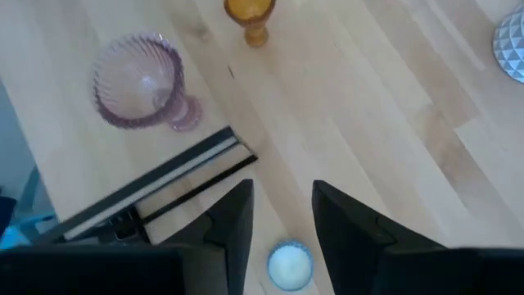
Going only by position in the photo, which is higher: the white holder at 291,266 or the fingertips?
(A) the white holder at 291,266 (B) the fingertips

B

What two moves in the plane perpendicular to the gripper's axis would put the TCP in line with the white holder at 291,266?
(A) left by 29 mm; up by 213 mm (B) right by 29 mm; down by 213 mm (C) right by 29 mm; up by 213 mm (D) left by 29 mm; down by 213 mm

B

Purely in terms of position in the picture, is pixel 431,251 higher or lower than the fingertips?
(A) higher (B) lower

B

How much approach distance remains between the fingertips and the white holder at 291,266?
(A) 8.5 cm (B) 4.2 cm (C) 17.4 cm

C

